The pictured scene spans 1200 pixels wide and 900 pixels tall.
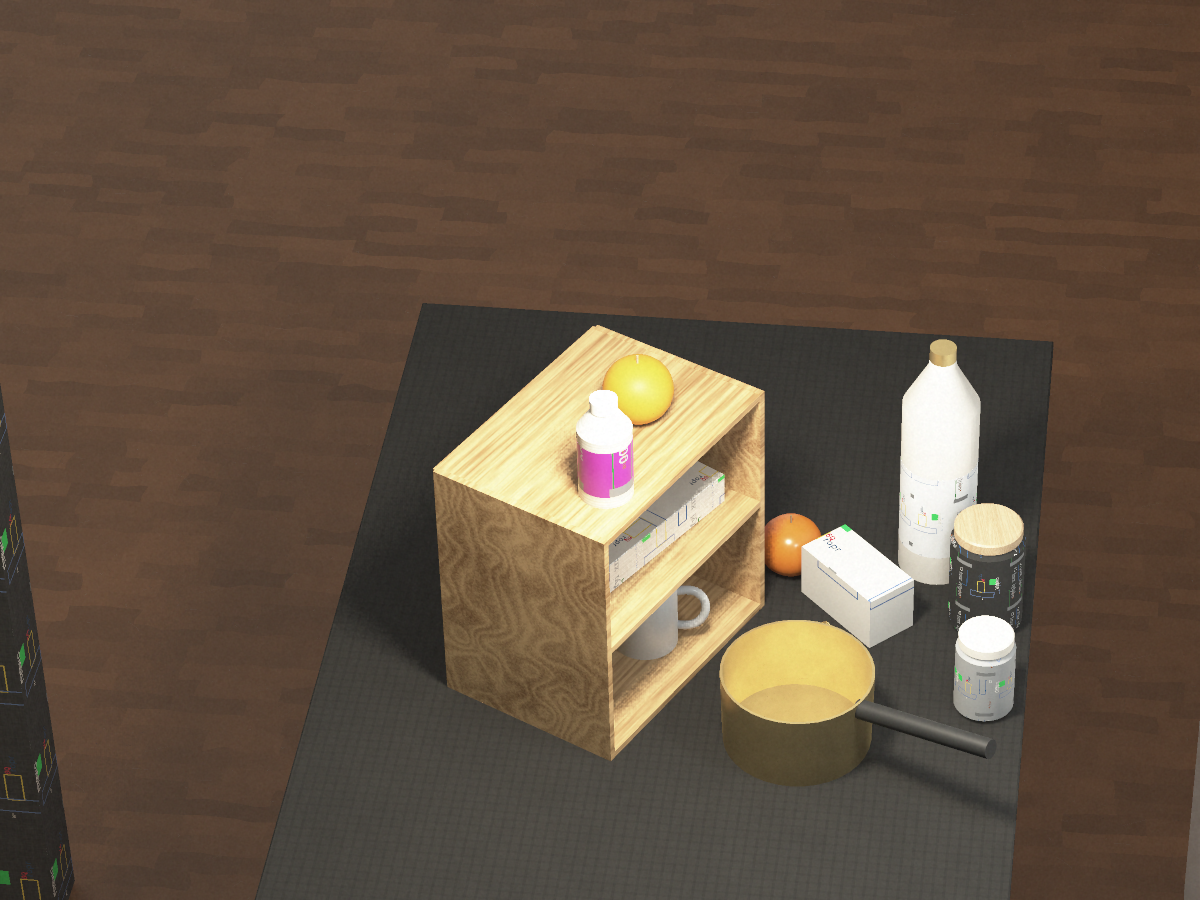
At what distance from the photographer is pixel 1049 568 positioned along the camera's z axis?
613.3 centimetres

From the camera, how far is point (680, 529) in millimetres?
4491

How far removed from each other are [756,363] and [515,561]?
2.427ft

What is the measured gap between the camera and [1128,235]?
22.295ft

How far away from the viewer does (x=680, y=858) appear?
4.330 meters

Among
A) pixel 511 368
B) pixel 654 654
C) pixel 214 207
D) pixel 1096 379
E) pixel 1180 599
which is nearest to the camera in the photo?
pixel 654 654

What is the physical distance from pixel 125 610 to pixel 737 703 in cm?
193.8

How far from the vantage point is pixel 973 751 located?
4.284 meters

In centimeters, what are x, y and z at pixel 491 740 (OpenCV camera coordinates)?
(-12.0, 32.2, 448.1)

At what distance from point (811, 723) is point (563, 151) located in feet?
9.237

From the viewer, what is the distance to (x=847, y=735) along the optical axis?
438.7 cm

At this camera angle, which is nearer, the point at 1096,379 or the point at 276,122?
the point at 1096,379

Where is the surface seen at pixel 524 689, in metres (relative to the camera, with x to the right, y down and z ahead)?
(-0.083, 0.265, 4.471)

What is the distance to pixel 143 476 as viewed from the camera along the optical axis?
636.1 centimetres

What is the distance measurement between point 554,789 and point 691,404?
44.7 centimetres

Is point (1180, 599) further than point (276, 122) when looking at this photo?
No

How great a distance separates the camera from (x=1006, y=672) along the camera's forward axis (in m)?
4.441

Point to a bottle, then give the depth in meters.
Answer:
(605, 453), 4.253 meters
